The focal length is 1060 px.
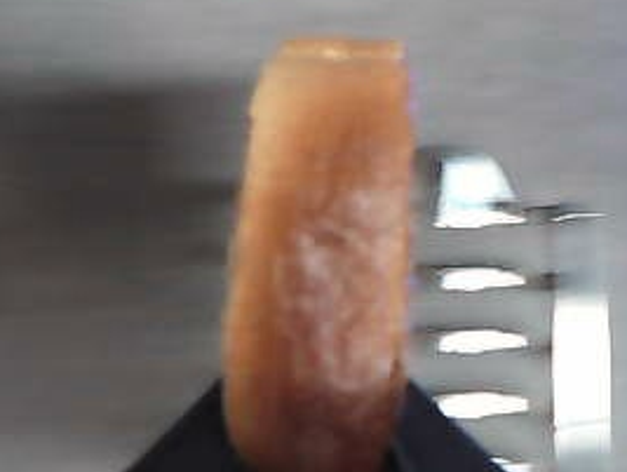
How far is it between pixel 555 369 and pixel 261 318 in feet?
0.801

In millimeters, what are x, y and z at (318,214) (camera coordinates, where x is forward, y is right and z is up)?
(93, 0, 2)

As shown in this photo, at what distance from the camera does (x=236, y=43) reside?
1.101 feet

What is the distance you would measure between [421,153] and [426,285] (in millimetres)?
40

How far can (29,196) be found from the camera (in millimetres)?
342

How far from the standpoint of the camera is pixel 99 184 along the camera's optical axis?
13.36 inches

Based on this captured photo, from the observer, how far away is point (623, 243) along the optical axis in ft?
1.054

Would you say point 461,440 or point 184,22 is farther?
point 184,22

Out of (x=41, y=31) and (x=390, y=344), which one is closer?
(x=390, y=344)

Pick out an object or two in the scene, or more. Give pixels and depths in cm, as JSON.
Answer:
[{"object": "rack", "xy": [508, 318], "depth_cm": 32.5}]

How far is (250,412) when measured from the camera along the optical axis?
0.316ft

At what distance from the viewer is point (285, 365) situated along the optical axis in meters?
0.094

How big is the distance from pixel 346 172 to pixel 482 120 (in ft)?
0.788

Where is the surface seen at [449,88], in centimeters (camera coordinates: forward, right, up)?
(32.8, 4.2, 4.6)

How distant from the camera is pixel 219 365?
0.335m

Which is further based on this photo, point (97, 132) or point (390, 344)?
point (97, 132)

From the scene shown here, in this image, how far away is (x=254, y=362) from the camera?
9.5 cm

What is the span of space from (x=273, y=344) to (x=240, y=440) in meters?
0.012
